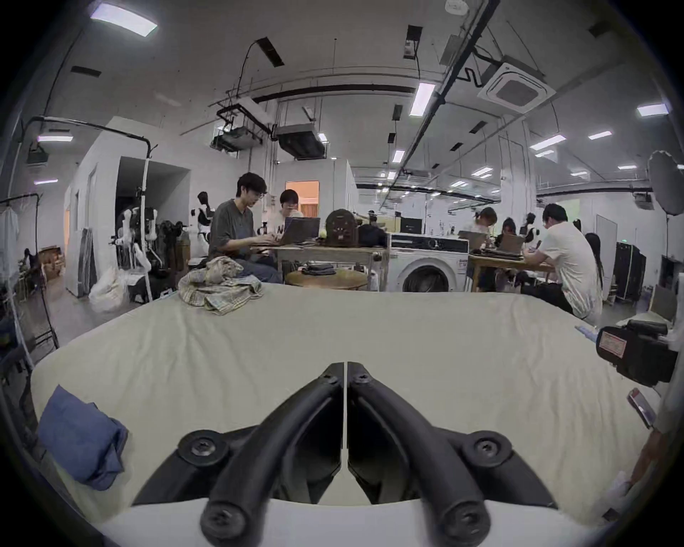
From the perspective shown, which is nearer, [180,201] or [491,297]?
[491,297]

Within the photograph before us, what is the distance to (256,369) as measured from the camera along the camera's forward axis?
36.4 cm

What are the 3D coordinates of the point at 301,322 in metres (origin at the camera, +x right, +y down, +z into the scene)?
(-0.123, 0.148, 0.598)

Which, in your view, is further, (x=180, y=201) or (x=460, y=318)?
(x=180, y=201)

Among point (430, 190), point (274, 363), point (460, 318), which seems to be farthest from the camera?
point (430, 190)

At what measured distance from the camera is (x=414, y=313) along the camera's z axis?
2.308 ft

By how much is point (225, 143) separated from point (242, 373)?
246.23 inches

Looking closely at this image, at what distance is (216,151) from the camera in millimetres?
4065

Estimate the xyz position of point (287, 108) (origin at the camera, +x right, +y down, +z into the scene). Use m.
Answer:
(-1.705, -5.139, 4.771)

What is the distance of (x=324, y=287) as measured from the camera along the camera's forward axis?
1501 millimetres

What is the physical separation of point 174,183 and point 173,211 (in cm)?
68.7

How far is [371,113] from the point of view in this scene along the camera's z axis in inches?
205.98

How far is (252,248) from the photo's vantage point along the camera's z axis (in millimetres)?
1386

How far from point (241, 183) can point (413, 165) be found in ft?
25.243

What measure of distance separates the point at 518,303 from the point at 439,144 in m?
8.137

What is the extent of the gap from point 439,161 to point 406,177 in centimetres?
161.6

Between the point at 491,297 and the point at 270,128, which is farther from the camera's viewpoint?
the point at 270,128

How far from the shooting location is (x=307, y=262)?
6.954 ft

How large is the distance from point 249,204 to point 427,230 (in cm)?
729.2

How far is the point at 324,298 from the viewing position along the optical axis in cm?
84.3

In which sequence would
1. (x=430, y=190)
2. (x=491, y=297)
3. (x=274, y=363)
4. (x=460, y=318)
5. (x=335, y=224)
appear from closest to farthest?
(x=274, y=363) < (x=460, y=318) < (x=491, y=297) < (x=335, y=224) < (x=430, y=190)

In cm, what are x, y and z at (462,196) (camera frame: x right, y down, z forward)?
(476.4, -309.3, 679.7)

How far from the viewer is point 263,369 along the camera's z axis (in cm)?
36.7
